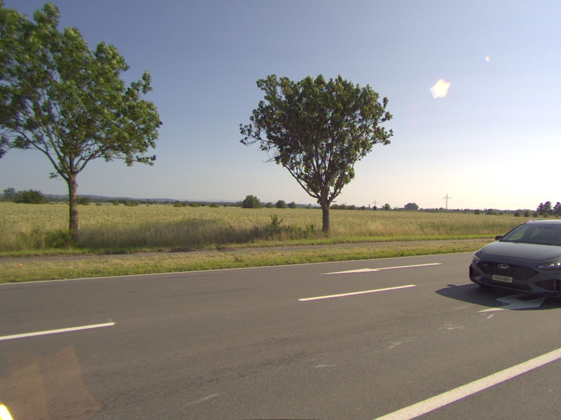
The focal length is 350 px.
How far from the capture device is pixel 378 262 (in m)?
10.6

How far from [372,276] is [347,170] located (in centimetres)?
1600

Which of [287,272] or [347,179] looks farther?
[347,179]

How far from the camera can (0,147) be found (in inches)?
605

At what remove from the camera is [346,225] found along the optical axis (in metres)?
26.8

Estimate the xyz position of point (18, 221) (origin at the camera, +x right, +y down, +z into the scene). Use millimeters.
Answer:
(-14258, 575, 18890)

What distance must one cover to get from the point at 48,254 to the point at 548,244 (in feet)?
50.4

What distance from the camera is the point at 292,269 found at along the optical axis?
9.04 meters

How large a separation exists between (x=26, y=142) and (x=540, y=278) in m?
20.2

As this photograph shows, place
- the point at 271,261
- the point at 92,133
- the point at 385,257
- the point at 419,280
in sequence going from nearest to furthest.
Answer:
the point at 419,280, the point at 271,261, the point at 385,257, the point at 92,133

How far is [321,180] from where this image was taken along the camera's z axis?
22.1 metres

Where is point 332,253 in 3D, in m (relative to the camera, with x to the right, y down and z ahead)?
(1.95, 1.56, 12.80)

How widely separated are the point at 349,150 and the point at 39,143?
1499cm

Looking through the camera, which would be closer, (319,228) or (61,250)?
(61,250)

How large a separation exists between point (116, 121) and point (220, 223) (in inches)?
376

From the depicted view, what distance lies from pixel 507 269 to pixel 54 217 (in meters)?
22.7

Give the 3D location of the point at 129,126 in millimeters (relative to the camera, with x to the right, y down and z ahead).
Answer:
(-6606, -3536, 15219)

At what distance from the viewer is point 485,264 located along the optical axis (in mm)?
7033

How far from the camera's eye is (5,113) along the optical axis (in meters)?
15.9

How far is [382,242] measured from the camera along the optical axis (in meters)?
18.2

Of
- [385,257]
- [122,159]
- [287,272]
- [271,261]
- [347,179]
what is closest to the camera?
[287,272]

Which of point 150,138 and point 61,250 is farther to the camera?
point 150,138

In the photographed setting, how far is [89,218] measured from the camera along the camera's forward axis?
847 inches
